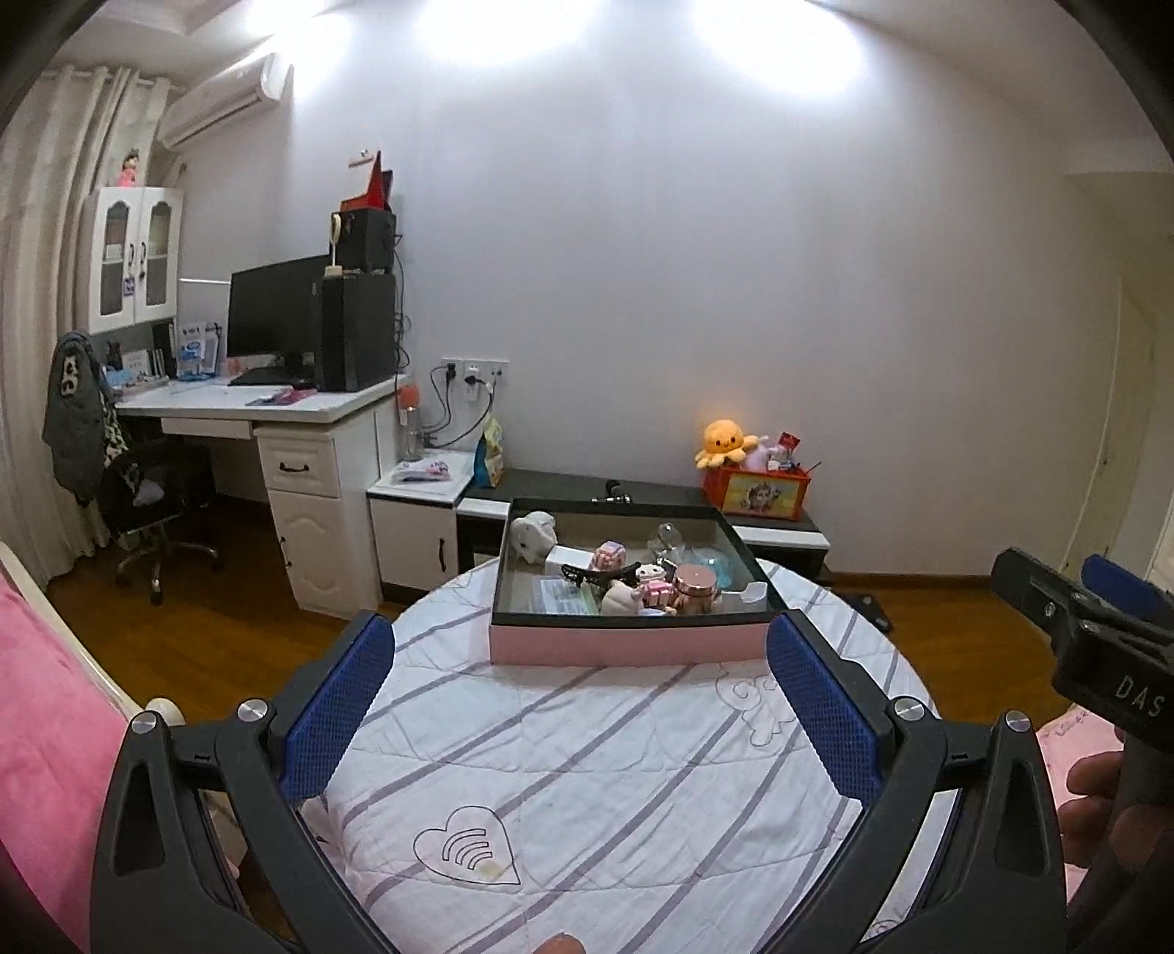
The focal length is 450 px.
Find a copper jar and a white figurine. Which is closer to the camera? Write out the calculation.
Copper jar: pixel (695, 585), depth ≈ 42.8 cm
White figurine: pixel (535, 535), depth ≈ 51.7 cm
Comparison: 42.8 < 51.7
Closer: copper jar
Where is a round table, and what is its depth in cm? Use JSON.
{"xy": [587, 770], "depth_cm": 28.2}
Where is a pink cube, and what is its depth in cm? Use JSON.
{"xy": [608, 555], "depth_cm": 47.3}
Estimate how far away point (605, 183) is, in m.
1.264
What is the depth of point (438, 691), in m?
0.337
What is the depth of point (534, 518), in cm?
54.9
